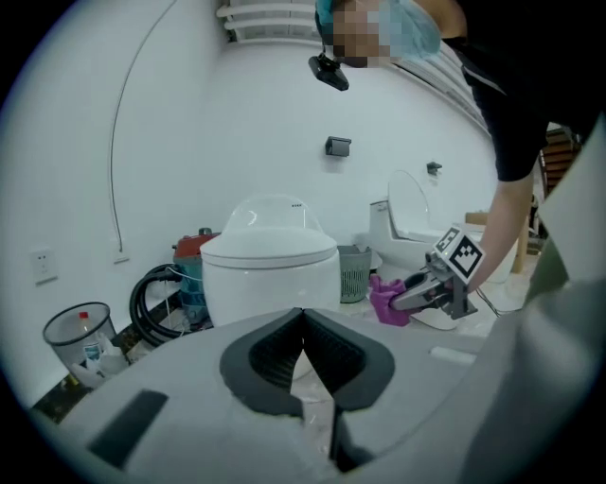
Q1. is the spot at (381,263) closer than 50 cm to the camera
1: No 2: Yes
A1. 1: No

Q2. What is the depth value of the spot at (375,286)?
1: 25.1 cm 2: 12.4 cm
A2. 1: 25.1 cm

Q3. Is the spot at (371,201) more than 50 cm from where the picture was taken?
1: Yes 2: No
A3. 1: Yes

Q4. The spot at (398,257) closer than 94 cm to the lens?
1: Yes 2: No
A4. 1: Yes

